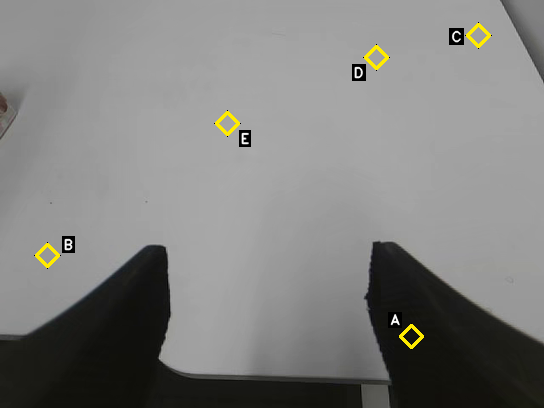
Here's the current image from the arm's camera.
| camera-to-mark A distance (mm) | 91 |
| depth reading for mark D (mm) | 543 |
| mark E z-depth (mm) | 478 |
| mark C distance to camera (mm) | 568 |
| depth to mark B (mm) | 383 |
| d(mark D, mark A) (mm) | 506 |
